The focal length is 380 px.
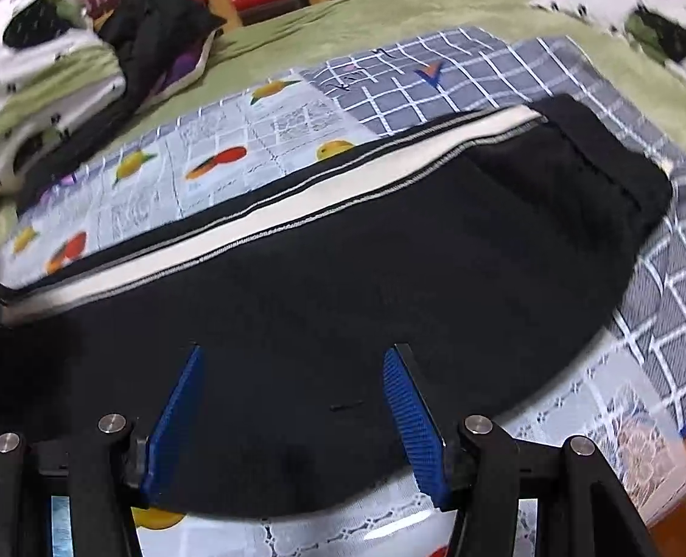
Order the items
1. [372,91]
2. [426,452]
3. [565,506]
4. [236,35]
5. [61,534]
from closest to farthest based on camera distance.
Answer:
[565,506] < [426,452] < [61,534] < [372,91] < [236,35]

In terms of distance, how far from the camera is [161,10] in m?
0.609

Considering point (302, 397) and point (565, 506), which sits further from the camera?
point (302, 397)

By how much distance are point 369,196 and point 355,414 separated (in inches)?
6.78

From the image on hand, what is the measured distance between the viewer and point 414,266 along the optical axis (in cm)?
25.3

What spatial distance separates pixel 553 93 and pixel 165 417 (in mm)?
480

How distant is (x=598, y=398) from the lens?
174 millimetres

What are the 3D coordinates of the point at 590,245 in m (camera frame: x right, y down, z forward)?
(0.168, -0.019, 0.213)

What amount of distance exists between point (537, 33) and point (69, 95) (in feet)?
3.040

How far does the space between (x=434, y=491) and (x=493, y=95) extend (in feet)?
1.410

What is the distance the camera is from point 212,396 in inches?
9.03

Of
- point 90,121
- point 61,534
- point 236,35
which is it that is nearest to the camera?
point 61,534

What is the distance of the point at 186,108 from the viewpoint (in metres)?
0.616

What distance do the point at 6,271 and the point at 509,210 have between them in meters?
0.694

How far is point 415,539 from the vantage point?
0.158 meters

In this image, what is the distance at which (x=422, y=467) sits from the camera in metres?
0.080

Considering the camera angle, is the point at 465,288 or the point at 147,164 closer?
the point at 465,288

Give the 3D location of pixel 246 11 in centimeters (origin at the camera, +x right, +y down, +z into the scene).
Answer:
(-41.3, -124.2, 138.9)

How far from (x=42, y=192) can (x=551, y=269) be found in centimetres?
84.4

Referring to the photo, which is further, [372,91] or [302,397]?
[372,91]

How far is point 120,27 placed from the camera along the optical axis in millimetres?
648

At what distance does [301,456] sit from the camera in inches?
7.72

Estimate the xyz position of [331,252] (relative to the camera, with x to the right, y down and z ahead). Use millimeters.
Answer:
(-8, -19, 279)
